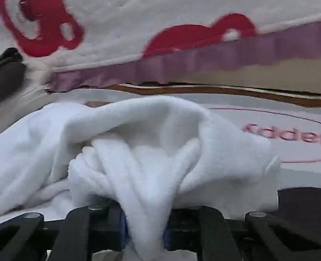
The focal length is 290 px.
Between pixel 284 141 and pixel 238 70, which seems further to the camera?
pixel 238 70

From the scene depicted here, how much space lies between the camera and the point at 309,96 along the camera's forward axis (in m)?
0.39

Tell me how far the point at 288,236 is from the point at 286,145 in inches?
10.86

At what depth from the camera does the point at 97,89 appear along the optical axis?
20.73 inches

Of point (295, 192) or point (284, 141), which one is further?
point (284, 141)

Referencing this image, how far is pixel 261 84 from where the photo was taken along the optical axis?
42.1cm

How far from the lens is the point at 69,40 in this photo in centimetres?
51.7

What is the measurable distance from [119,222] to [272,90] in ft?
1.26

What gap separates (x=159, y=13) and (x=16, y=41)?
35.6 centimetres

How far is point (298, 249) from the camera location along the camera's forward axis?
0.07 meters

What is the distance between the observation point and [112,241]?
88 mm

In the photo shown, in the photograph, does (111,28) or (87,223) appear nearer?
(87,223)

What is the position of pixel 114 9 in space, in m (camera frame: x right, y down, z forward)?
(-0.072, -0.193, 0.441)

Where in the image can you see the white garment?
(148,155)

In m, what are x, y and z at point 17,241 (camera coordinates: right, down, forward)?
(-0.038, 0.030, 0.069)

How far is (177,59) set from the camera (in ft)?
1.47

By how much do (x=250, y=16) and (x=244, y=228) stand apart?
0.34 meters

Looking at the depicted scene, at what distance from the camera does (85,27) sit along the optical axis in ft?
1.59
